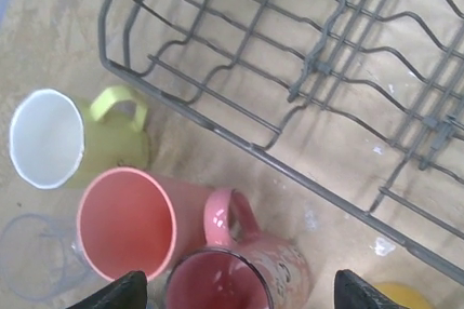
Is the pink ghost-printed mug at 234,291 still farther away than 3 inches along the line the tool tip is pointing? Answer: Yes
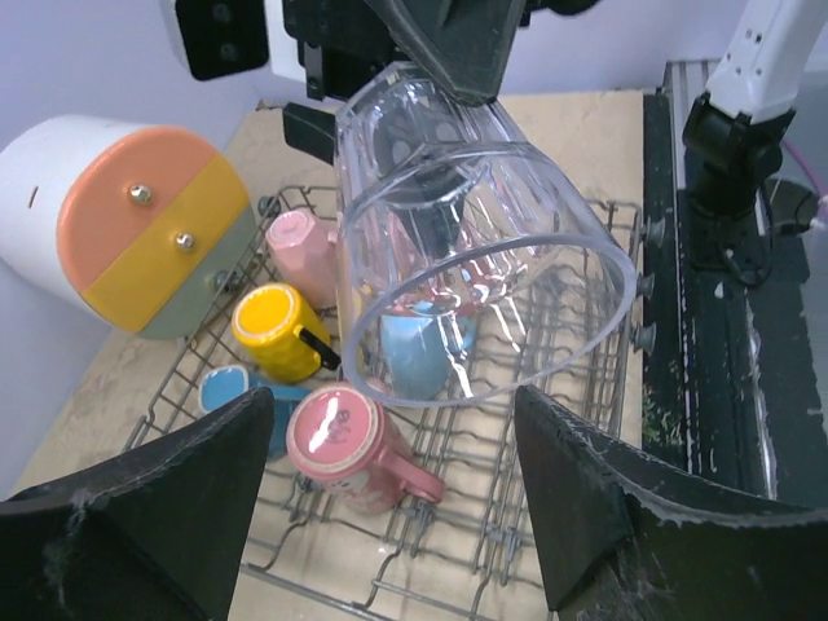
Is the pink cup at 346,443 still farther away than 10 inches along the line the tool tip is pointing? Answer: No
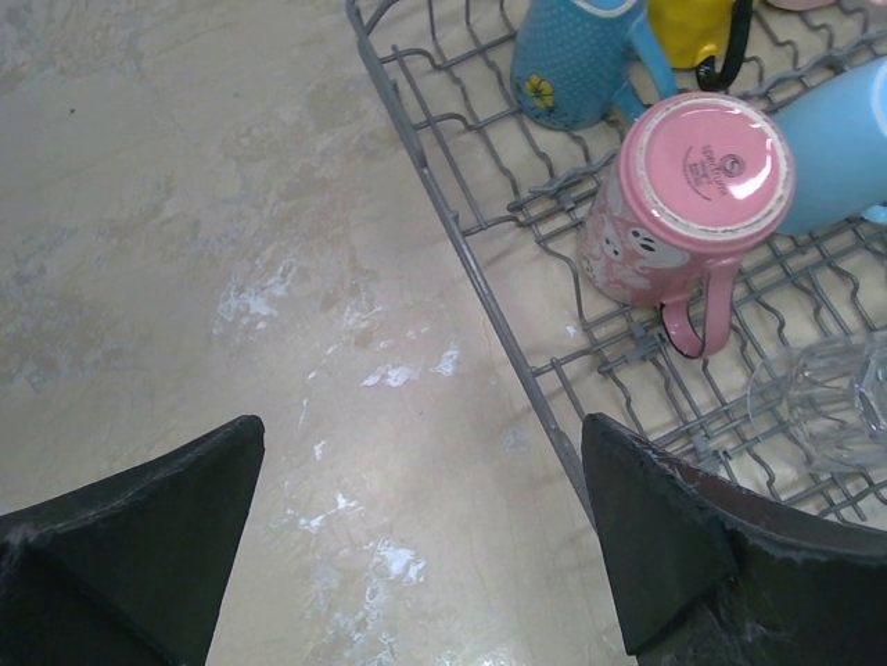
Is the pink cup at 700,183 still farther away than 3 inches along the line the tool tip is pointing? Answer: Yes
